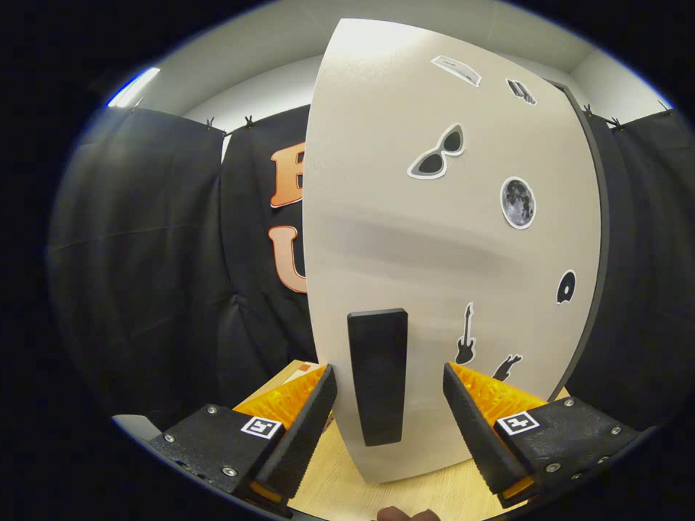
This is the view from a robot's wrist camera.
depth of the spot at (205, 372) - 78 cm.
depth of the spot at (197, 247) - 88 cm.
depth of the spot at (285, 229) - 90 cm.
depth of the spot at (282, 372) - 82 cm.
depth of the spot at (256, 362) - 96 cm.
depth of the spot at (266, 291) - 97 cm.
